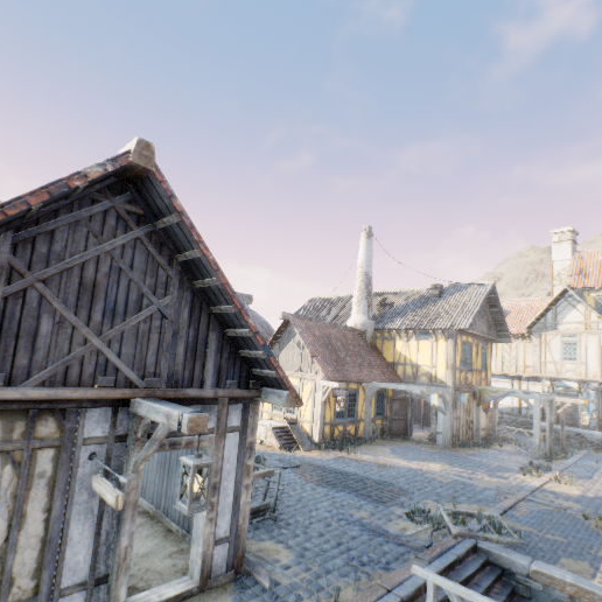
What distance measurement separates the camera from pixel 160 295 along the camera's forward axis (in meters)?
5.13

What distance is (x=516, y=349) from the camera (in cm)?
2778

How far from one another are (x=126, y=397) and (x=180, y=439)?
1.23 metres

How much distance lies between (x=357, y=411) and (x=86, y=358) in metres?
15.4

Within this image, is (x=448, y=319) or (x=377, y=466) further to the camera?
(x=448, y=319)

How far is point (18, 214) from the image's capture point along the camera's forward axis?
362 cm

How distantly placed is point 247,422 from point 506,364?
89.5 feet

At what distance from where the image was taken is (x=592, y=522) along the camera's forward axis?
33.6 feet

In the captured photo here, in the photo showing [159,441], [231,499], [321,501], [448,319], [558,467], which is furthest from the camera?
[448,319]

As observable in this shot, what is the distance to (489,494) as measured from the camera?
11751 mm

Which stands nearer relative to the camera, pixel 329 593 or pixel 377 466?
pixel 329 593

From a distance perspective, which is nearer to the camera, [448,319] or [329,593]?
[329,593]

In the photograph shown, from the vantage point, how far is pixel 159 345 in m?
5.08

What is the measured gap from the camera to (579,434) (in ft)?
75.1

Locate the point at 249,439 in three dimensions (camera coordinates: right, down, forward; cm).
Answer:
(-92, 243, 641)

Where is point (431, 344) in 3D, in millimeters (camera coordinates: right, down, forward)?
(6830, 2368, 19808)

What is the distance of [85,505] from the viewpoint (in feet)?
14.9

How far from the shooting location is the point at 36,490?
4.18 metres

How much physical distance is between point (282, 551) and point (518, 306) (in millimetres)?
28950

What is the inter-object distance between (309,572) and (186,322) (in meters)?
4.93

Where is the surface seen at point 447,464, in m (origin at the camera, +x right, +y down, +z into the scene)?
(5.91, 6.69, 15.03)

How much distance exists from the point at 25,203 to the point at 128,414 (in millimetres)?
2884

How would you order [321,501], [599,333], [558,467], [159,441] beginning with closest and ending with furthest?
[159,441], [321,501], [558,467], [599,333]
